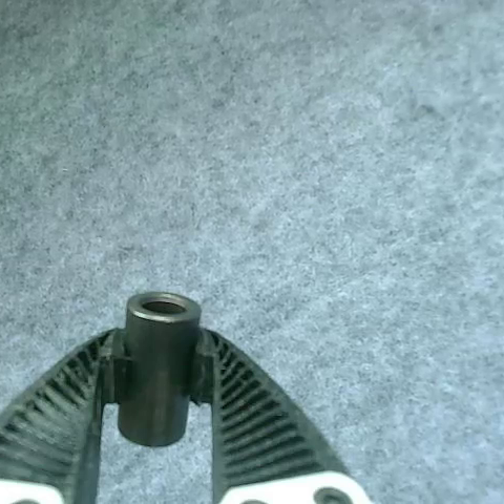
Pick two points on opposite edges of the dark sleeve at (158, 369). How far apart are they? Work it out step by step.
Real span ≈ 1.8 cm
Endpoints: (122, 364), (193, 374)
Span in the image = sqrt((193 - 122)^2 + (374 - 364)^2) = 72 px
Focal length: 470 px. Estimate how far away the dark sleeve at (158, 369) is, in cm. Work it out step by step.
Depth = focal length * real span / span in the image = 470 * 1.8 / 72 = 11.8 cm
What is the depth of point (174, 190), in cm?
21.4
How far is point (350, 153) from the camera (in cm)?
19.5
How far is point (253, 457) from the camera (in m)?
0.082
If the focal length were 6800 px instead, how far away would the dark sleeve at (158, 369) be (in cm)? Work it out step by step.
Depth = focal length * real span / span in the image = 6800 * 1.8 / 72 = 170.0 cm
